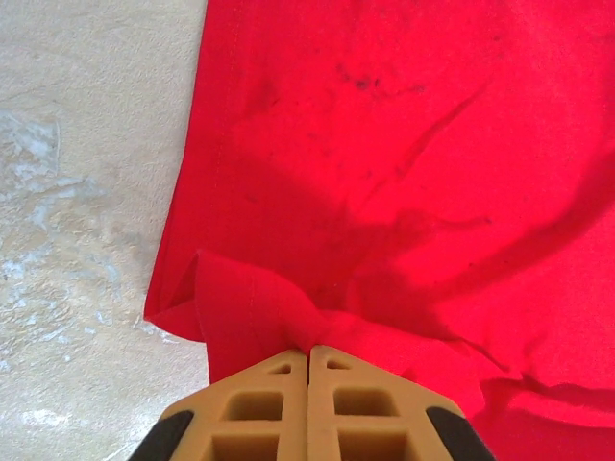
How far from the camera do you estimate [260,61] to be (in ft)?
0.489

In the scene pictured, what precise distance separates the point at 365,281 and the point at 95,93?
0.129 metres

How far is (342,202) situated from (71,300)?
0.111 metres

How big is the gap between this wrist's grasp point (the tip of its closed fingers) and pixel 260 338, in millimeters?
17

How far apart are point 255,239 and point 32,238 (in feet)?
0.257

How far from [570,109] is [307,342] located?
0.640ft

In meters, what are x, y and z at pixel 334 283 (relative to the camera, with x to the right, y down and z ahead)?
(0.013, 0.024, 0.162)

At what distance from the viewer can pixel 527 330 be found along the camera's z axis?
0.628ft

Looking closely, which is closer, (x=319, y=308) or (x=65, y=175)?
(x=65, y=175)

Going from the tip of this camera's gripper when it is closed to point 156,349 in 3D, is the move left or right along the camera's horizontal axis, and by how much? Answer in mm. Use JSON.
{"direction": "left", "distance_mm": 58}

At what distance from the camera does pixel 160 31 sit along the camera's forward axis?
0.136 m

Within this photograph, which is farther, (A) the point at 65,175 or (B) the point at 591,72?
(B) the point at 591,72

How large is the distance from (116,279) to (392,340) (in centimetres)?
11.6

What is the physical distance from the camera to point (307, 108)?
0.515 feet

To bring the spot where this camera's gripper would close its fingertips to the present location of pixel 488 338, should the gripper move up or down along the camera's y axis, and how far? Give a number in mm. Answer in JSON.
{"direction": "down", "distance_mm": 21}

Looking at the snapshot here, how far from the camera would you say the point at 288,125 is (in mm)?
155

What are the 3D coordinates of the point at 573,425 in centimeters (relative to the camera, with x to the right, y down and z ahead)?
(14.6, 10.7, 20.1)

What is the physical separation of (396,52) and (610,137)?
0.133 m

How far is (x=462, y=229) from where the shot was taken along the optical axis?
0.182 m

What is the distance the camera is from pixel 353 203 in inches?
6.45

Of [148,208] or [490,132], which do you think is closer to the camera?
[148,208]

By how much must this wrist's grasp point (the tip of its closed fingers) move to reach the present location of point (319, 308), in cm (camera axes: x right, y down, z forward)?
(0.6, 0.0, 6.5)

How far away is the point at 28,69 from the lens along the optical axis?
125 mm

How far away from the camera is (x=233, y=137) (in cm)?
14.8

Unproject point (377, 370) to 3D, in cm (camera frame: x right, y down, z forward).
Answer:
(1.5, 3.0, 7.8)
